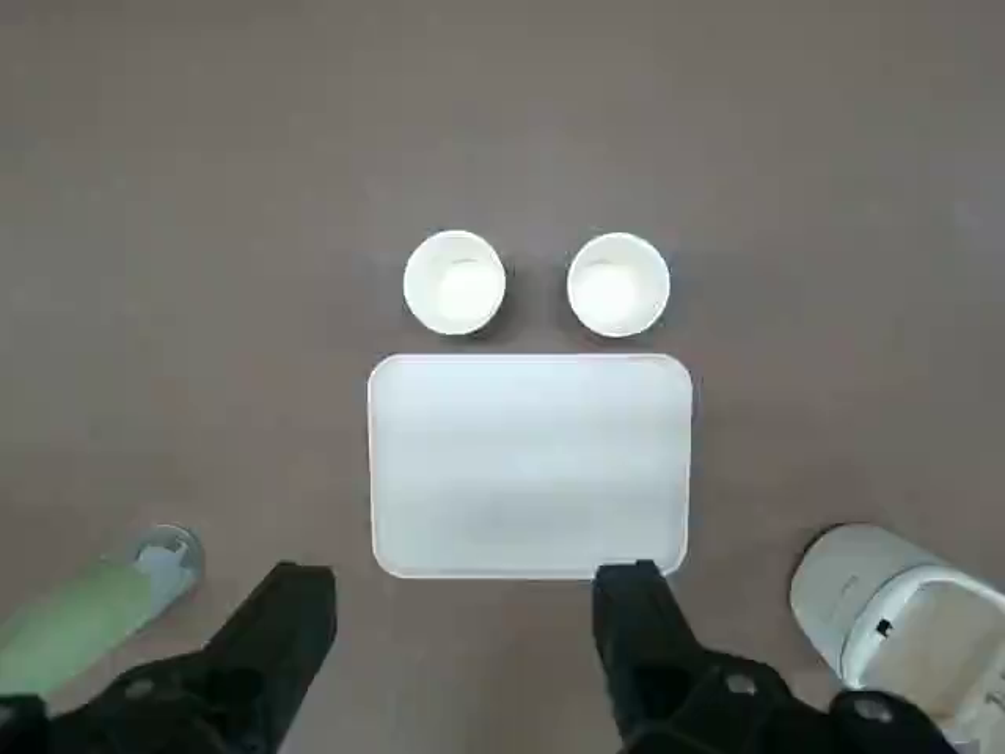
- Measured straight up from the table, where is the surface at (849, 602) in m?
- Relative to the table, the height of the surface at (849, 602) is 0.101 m.
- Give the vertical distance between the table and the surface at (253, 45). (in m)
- Relative to the table, the height of the surface at (253, 45) is 0.000 m.
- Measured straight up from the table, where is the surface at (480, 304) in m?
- Relative to the table, the height of the surface at (480, 304) is 0.059 m.
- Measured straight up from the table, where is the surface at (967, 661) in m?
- Relative to the table, the height of the surface at (967, 661) is 0.153 m.
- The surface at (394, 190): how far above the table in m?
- Measured up from the table, the surface at (394, 190) is at 0.000 m.
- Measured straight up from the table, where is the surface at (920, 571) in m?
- Relative to the table, the height of the surface at (920, 571) is 0.122 m.
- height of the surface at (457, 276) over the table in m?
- The surface at (457, 276) is 0.056 m above the table.
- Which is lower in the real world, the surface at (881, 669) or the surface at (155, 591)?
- The one that's lower is the surface at (155, 591).
